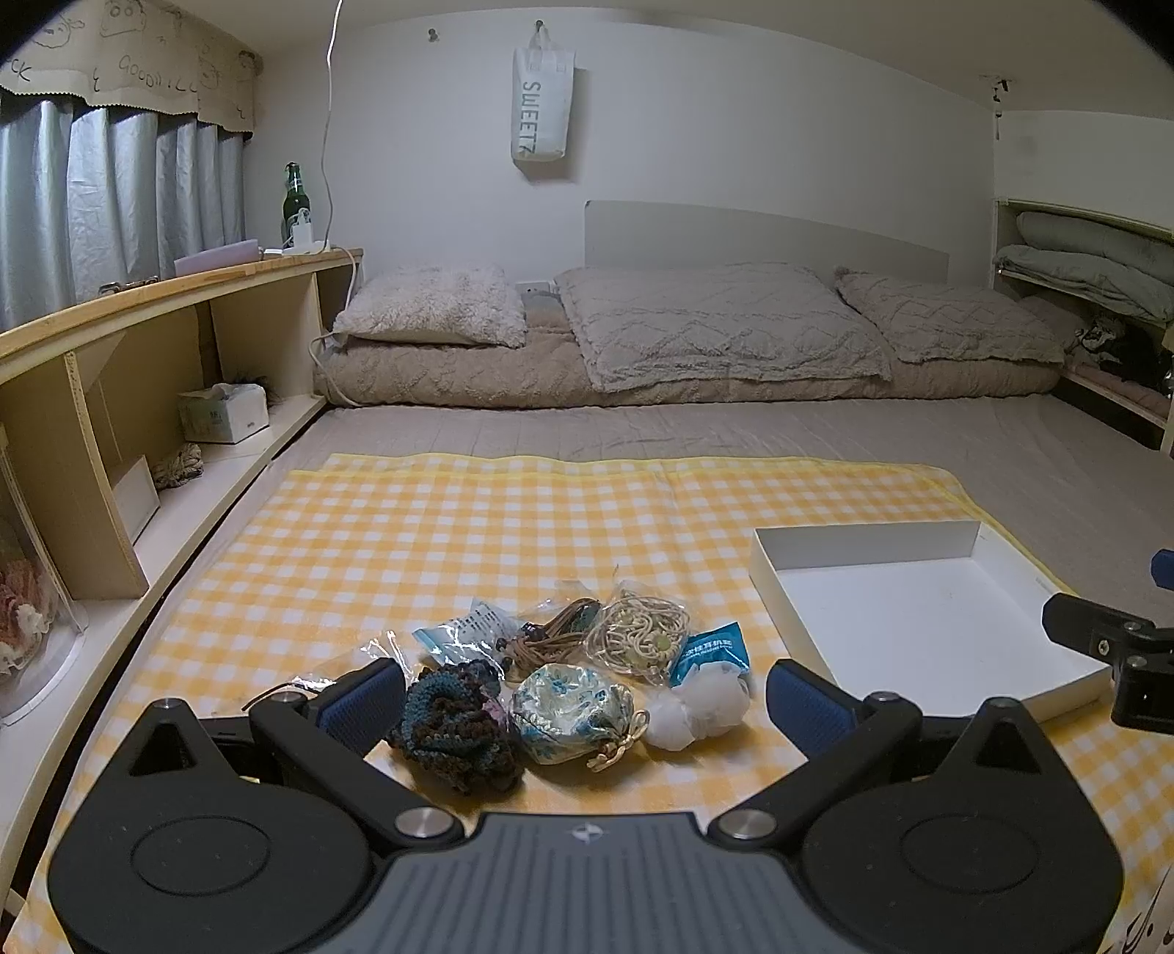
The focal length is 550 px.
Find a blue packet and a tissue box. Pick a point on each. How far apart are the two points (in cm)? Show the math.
Blue packet: pixel (723, 643), depth ≈ 40.9 cm
Tissue box: pixel (226, 412), depth ≈ 71.1 cm
Gap across the image ≈ 72.7 cm
Depth gap = 71.1 - 40.9 = 30.2 cm
Straight-line distance = √(gap across the image² + depth gap²) = √(72.7² + 30.2²) = 78.7 cm
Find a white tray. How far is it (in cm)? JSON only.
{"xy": [927, 614], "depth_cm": 45.9}
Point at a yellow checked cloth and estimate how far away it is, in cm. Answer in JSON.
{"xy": [360, 548], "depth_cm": 54.7}
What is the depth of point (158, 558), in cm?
45.6
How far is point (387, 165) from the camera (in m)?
1.04
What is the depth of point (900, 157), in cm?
111.4
